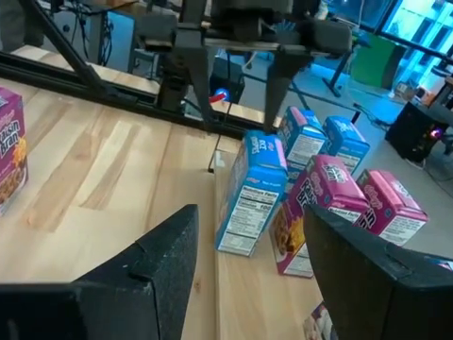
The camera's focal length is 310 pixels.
quick check: the blue box @ (260, 173) left or right of the tool tip
Options: left | right
Answer: right
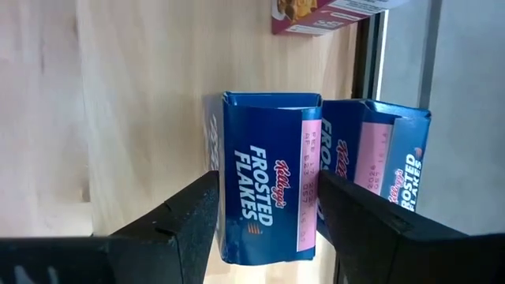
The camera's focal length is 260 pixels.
quick check: the pink Raisin Bran cereal box @ (305, 16) left or right of the tool tip
Options: right | left
Answer: right
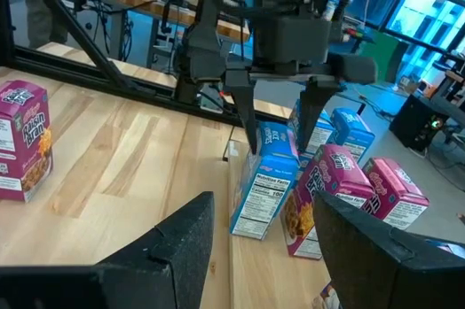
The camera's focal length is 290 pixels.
quick check: the pink Raisin Bran cereal box @ (7, 118) left or right of the tool tip
Options: right | left
Answer: left
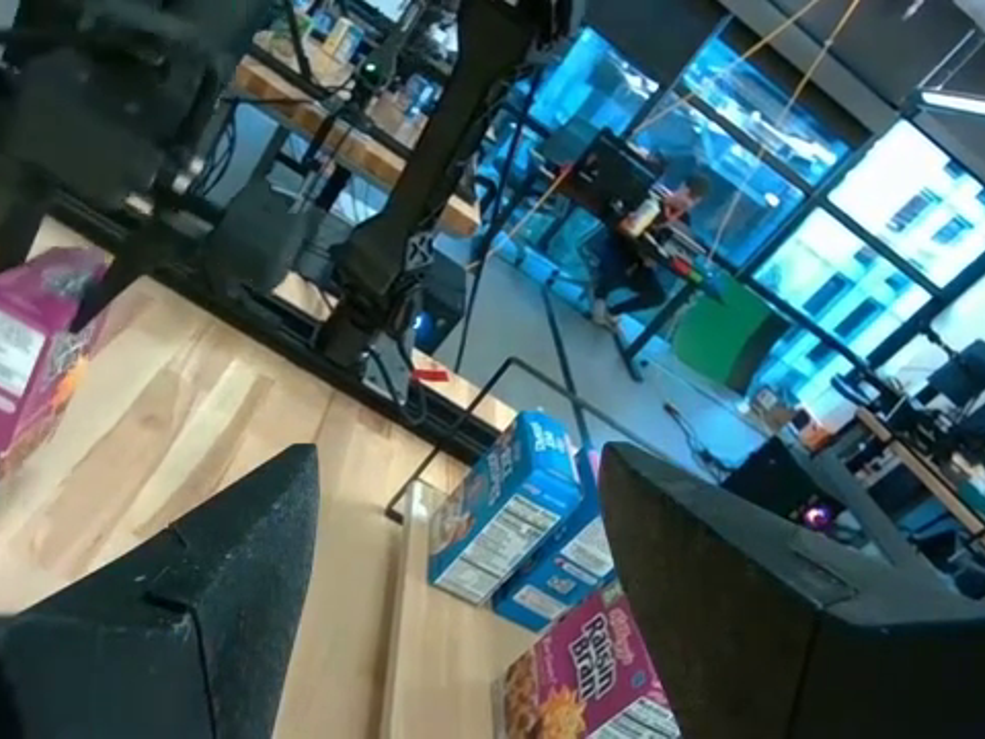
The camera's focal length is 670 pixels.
quick check: the pink Raisin Bran cereal box @ (13, 362) left or right of the tool tip
Options: left | right
Answer: left
